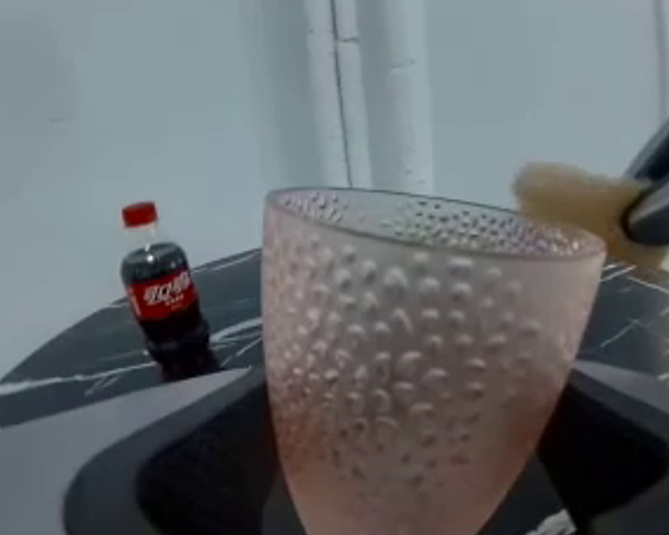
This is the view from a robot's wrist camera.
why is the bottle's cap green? it's actually red
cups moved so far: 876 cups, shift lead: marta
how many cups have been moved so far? 876 cups
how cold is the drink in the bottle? i can't tell its temperature from a photo.
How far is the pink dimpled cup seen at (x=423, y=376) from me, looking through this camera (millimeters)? 71 millimetres.
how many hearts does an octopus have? an octopus has three hearts.
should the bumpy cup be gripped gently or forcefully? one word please gently
